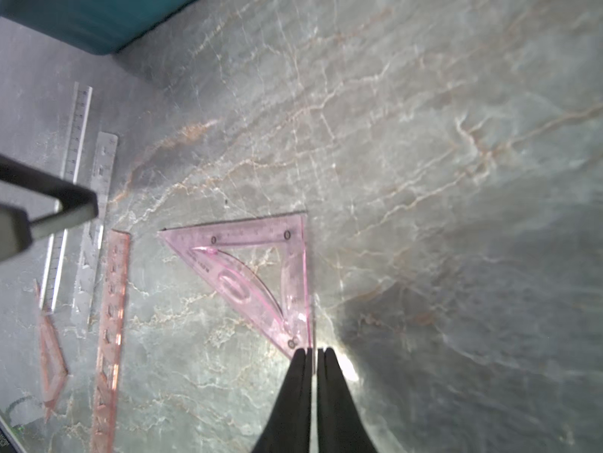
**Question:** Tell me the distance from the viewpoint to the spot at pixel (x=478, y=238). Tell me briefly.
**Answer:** Estimated at 87 mm.

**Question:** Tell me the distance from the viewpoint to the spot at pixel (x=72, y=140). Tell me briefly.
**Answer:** Estimated at 254 mm.

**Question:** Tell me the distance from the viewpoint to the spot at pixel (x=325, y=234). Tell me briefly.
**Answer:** Estimated at 115 mm.

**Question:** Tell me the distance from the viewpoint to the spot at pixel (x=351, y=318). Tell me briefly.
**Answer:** Estimated at 109 mm.

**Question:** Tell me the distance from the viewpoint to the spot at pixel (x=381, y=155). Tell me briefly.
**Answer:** Estimated at 104 mm.

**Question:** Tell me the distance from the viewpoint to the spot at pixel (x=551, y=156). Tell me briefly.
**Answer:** Estimated at 77 mm.

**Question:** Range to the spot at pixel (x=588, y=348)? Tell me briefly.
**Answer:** 73 mm.

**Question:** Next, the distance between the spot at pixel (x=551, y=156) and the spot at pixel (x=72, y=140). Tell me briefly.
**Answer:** It's about 355 mm.

